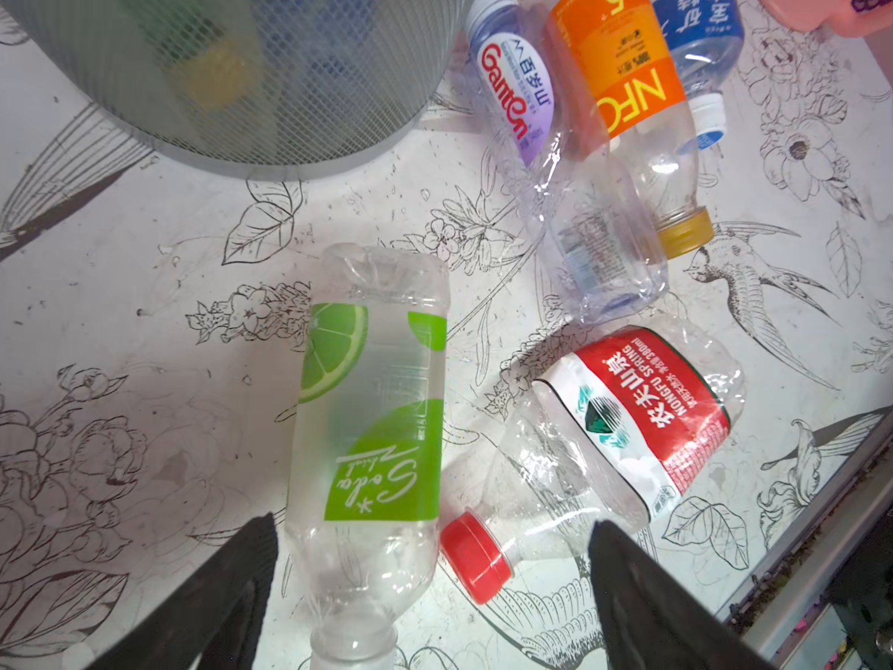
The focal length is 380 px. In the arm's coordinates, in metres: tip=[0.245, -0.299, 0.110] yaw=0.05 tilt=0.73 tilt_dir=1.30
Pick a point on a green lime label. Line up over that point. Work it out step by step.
Green lime label: pixel (387, 480)
Where the gripper would land: (404, 505)
Offset right in the picture ≈ -0.006 m
Offset up in the picture ≈ 0.008 m
Picture right, in the arm's axes = (cos(yaw), sin(yaw)) = (cos(0.05), sin(0.05)) = (0.999, 0.050)
Picture up, in the arm's axes = (-sin(yaw), cos(yaw)) = (-0.050, 0.999)
Move = offset right × picture right + offset up × picture up = -0.006 × (0.999, 0.050) + 0.008 × (-0.050, 0.999) = (-0.006, 0.008) m
New position = tip + move = (0.245, -0.299) + (-0.006, 0.008) = (0.239, -0.291) m
Distance to move = √((-0.006)² + 0.008²) = 0.010 m
Lined up to begin with (within 0.02 m)? 0.010 < 0.02, so yes
